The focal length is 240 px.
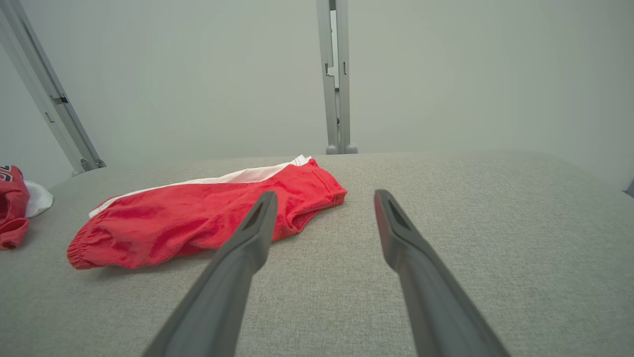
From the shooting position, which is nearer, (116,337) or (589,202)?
(116,337)

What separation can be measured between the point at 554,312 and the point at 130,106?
46.03 inches

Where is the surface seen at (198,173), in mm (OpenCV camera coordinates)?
(-220, -9, 452)

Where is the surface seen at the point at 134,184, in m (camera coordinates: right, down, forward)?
(-0.333, 0.011, 0.442)

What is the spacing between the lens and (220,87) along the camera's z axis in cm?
80.2

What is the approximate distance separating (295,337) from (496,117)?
2.763 feet

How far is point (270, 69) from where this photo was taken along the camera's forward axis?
2.480 ft

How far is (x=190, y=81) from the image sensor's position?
0.804 metres

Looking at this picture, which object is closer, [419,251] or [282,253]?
[419,251]

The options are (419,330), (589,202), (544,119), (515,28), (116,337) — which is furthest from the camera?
(544,119)

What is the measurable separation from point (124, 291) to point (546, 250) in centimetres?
42.6

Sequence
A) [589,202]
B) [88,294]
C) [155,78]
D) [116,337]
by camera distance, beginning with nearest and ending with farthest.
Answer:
[116,337] → [88,294] → [589,202] → [155,78]

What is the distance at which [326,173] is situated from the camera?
35.1 centimetres

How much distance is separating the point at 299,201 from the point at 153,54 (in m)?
0.818

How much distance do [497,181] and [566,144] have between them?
66.4 cm

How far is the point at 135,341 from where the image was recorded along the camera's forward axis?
0.200 metres

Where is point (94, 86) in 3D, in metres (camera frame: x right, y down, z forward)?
(-0.800, -0.334, 0.849)

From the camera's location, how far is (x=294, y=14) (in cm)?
67.5

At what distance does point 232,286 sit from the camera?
0.067m

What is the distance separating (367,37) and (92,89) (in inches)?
38.49

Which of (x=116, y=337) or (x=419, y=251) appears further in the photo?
(x=116, y=337)

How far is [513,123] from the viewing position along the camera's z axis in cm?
73.3

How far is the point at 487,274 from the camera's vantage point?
0.722 feet
